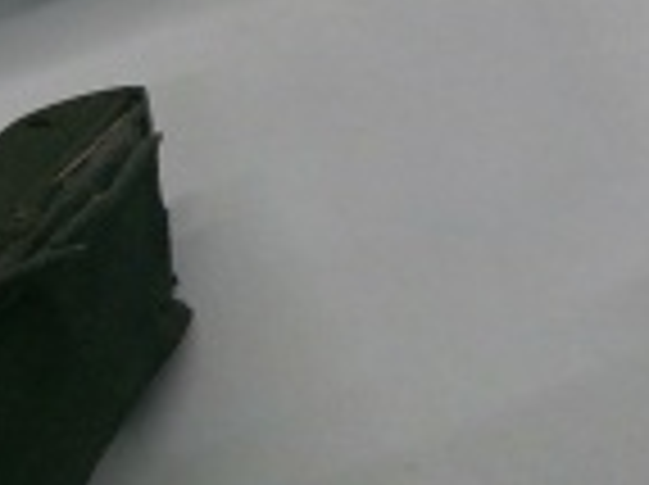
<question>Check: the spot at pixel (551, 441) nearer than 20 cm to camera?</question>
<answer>Yes</answer>
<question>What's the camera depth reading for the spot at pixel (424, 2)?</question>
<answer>Looks like 11.4 cm.</answer>
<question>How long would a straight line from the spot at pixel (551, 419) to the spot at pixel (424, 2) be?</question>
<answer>Around 5.1 cm.</answer>
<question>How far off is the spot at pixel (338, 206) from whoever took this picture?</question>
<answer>The spot at pixel (338, 206) sits about 10.7 cm away.</answer>
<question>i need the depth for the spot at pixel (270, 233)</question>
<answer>Maybe 10.7 cm.</answer>
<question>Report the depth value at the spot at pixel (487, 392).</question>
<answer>It's about 9.7 cm away.</answer>
